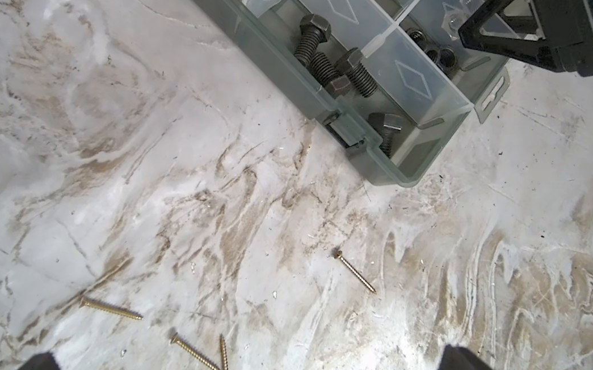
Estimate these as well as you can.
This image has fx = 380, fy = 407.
### Locate the smoky-grey organiser box and estimate the distance from the camera (millimeters). Answer 'not visible' if you can't see it.
281,83, 272 millimeters

### What's the range from the camera to the surface at 236,1? Give it in millimeters.
232 millimeters.

